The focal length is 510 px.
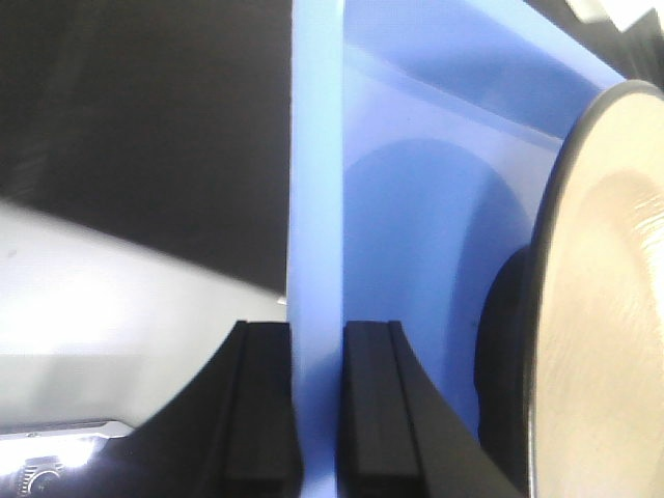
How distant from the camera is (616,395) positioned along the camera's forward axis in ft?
0.745

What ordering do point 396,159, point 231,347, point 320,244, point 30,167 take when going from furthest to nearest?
point 30,167
point 396,159
point 320,244
point 231,347

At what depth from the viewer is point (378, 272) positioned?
21.1cm

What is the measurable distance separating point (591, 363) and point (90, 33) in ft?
1.111

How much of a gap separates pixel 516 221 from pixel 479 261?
0.100 feet

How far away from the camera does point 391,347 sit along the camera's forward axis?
0.326 feet

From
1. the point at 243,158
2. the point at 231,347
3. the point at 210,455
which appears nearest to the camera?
the point at 210,455

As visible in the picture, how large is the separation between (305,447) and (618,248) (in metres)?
0.202

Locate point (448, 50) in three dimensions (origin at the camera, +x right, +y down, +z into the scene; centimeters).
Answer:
(5.2, -7.2, 20.8)

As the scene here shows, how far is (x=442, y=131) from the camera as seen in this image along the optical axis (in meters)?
0.231

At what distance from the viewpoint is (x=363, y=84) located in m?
0.214

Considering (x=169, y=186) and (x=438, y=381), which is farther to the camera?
(x=169, y=186)

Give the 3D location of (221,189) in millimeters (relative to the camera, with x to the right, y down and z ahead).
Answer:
(-72, -28, 379)

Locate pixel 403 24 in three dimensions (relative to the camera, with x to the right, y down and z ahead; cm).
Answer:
(3.2, -7.7, 19.6)

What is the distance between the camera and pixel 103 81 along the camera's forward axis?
33.4 cm

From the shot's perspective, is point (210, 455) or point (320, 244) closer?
point (210, 455)

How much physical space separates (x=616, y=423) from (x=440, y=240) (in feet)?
0.360

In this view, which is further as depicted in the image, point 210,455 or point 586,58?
point 586,58

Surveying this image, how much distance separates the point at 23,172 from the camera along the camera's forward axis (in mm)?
304

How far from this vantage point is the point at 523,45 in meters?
0.198

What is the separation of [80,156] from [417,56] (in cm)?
22.1

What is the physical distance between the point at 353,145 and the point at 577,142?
3.24 inches

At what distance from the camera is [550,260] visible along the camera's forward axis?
0.469 ft
